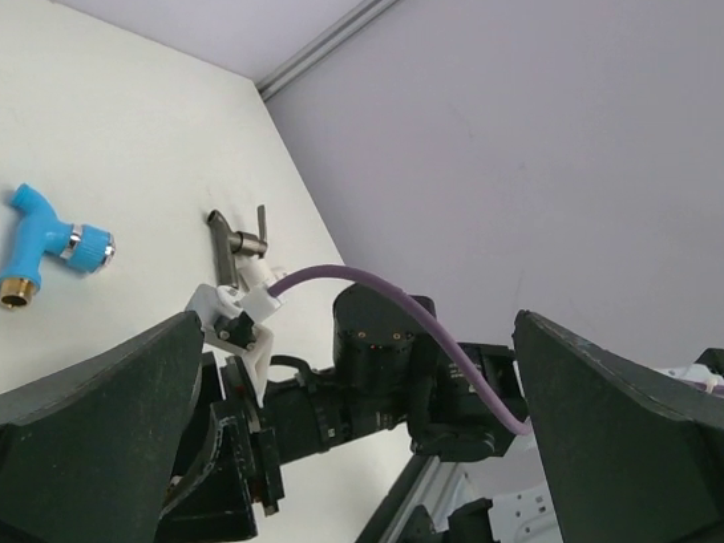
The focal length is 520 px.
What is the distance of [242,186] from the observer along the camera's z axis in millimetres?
738

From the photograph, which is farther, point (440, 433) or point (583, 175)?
point (583, 175)

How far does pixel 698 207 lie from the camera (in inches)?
29.09

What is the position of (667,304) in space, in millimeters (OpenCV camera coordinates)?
(452, 49, 766)

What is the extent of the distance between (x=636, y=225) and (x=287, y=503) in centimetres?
62.2

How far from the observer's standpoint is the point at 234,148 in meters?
0.766

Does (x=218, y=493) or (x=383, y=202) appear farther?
(x=383, y=202)

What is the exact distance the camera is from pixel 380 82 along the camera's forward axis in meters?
0.901

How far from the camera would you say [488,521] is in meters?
0.579

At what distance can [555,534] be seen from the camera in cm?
53.3

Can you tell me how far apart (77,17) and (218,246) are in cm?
31.2

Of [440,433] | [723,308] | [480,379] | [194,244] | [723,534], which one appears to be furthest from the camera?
[723,308]

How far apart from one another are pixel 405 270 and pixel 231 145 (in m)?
0.358

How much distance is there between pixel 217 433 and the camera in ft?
1.018

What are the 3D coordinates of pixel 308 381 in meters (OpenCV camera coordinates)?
(-0.037, 0.076, 0.362)

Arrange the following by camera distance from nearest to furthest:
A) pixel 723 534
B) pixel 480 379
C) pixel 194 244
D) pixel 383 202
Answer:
pixel 723 534
pixel 480 379
pixel 194 244
pixel 383 202

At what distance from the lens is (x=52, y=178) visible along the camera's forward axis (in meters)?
0.464

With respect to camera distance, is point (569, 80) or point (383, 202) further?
point (383, 202)

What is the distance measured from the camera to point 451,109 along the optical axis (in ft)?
2.827

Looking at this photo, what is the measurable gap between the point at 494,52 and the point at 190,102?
48.0cm

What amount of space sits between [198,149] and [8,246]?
1.064 ft

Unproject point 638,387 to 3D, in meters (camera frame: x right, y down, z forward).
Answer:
(0.048, 0.020, 0.091)

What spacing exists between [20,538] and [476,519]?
597mm
